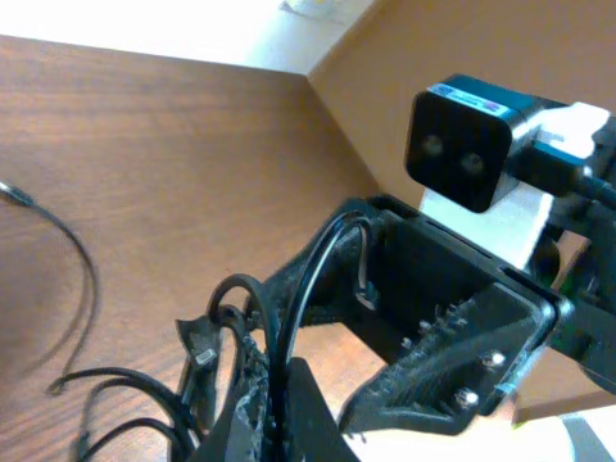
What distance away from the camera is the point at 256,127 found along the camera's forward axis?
687mm

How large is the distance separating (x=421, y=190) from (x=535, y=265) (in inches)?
25.64

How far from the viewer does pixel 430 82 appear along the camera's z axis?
2.636 feet

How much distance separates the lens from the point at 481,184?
0.16 meters

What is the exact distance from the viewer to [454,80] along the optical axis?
6.55 inches

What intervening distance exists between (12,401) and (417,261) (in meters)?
0.30

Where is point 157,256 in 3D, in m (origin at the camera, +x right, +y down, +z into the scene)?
(-0.158, 0.026, 0.428)

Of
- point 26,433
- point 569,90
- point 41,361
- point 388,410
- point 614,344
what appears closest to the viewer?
point 388,410

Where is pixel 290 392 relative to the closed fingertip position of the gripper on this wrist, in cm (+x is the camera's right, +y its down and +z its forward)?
(0.3, -0.5, -2.0)

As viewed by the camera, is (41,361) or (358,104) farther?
(358,104)

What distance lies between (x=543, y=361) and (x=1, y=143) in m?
0.88

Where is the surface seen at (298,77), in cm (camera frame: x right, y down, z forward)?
(-2.2, -33.2, 90.2)

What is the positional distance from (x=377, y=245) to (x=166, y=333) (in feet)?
0.89

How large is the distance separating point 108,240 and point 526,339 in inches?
14.57

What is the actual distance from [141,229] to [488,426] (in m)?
0.62

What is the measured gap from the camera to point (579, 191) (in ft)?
0.49

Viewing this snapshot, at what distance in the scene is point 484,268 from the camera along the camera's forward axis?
0.17 meters

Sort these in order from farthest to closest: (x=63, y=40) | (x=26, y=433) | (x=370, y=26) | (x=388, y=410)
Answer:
(x=370, y=26) → (x=63, y=40) → (x=26, y=433) → (x=388, y=410)

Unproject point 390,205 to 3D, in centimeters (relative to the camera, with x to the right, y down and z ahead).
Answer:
(4.2, -1.3, 21.7)

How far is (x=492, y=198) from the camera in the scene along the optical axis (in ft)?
0.53

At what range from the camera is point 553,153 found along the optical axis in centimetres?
15.1

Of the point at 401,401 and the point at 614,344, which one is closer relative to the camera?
the point at 401,401

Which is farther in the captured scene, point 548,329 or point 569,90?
point 569,90

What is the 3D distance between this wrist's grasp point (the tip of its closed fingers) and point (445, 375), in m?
0.10

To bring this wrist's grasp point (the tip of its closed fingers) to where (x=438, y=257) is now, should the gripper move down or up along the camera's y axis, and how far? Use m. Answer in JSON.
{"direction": "up", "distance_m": 0.023}

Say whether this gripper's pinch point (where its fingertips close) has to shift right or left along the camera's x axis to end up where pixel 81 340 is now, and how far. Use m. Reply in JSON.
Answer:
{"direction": "left", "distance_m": 0.182}

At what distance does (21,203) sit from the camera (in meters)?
0.36
